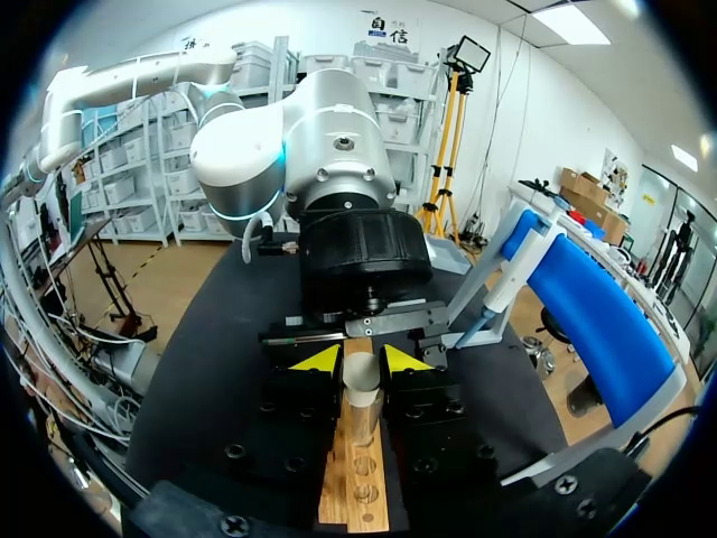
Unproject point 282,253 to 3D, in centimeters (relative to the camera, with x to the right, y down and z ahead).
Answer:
(-6.2, -0.6, 17.5)

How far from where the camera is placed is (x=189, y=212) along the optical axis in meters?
1.779

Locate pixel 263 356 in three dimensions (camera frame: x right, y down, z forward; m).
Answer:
(-0.161, 0.154, 0.338)

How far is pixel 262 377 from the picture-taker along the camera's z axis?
1.008ft

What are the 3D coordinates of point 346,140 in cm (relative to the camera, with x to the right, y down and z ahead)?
(-1.3, -9.4, 16.7)

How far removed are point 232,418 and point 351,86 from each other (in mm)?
441

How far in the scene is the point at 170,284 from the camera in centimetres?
145.1

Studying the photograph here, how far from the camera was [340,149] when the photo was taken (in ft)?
0.540

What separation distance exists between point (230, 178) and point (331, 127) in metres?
0.107

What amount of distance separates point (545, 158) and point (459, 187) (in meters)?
1.315

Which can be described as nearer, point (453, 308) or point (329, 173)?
point (329, 173)

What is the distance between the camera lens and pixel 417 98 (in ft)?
4.454

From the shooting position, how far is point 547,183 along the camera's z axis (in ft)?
5.409

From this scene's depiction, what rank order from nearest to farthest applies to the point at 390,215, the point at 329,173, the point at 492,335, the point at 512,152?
the point at 390,215
the point at 329,173
the point at 492,335
the point at 512,152

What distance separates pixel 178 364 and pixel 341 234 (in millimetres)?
403

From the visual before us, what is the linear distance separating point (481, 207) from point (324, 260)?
2.766m

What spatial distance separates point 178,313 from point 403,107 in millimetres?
2064

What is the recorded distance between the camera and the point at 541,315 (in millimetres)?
1070

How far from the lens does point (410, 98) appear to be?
126.4 cm

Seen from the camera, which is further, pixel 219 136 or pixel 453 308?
pixel 453 308

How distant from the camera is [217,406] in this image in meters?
0.247

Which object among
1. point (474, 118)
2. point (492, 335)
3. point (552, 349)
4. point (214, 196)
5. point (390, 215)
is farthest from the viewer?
point (474, 118)

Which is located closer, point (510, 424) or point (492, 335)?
point (510, 424)
